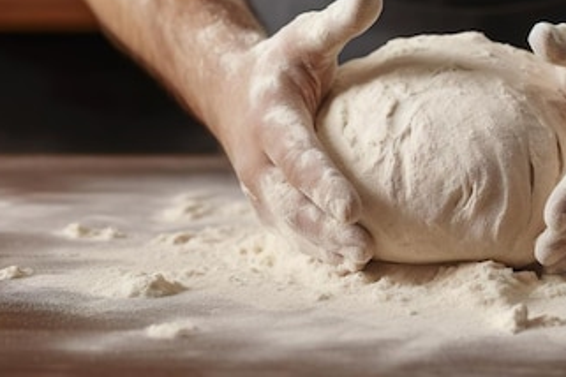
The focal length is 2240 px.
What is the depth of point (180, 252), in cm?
168.2
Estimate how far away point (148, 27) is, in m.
1.838
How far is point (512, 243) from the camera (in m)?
1.598
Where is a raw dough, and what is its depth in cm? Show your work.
Position in the image: (452, 147)
Edge pixels: (325, 104), (558, 178)
Size in pixels = √((558 − 325)² + (178 − 104)²) = 244 px
Physical size ≈ 17.5 cm
Distance from the camera = focal length × physical size ÷ size in pixels = 2240 × 17.5 ÷ 244 = 160.7 cm
